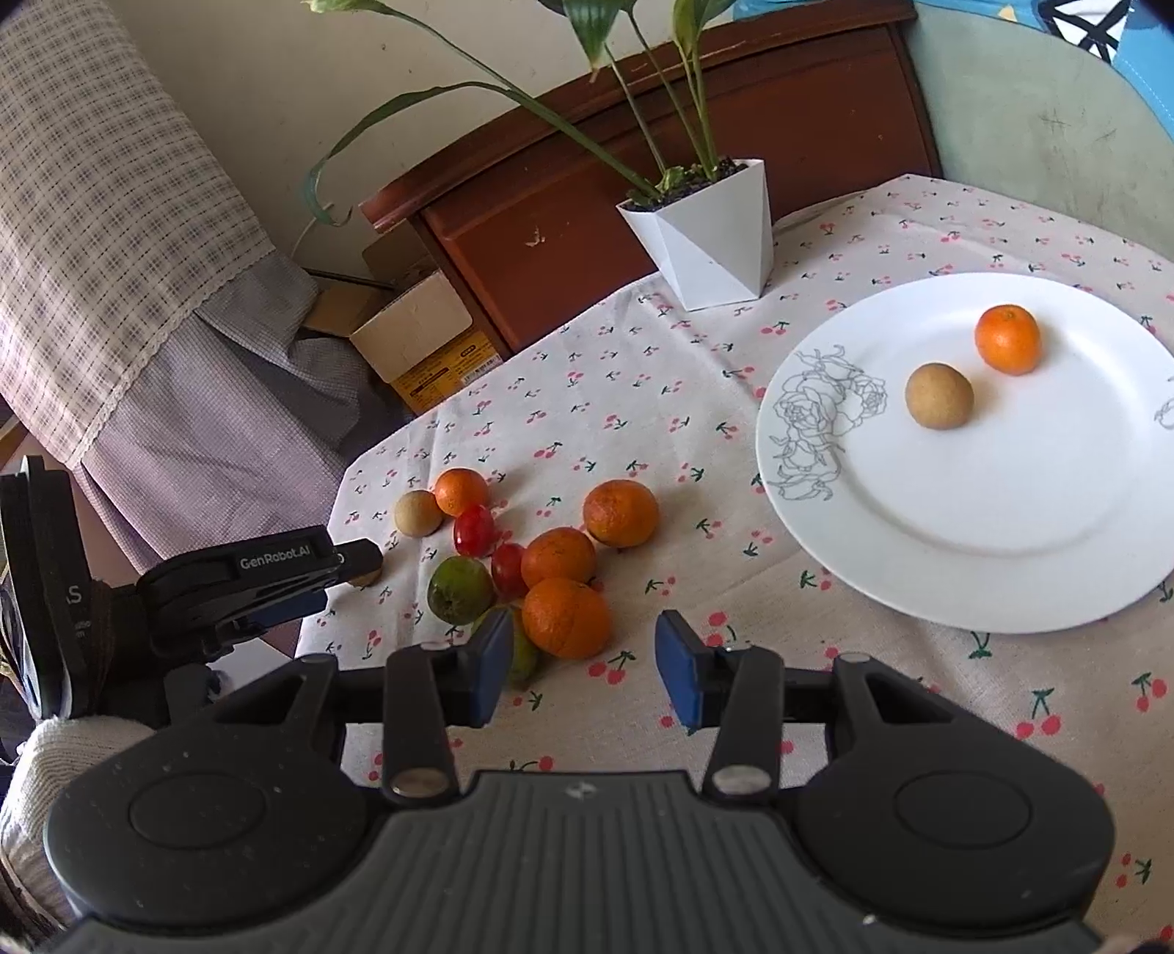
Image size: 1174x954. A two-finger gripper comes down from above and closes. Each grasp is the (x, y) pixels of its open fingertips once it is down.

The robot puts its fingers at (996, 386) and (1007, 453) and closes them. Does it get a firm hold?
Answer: No

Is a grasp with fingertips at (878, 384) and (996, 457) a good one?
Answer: Yes

